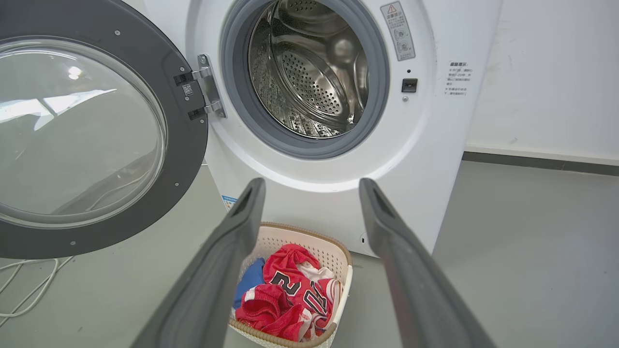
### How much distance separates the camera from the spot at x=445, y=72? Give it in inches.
13.3

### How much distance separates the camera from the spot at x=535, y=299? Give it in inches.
20.7

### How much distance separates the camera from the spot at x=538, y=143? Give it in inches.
33.5

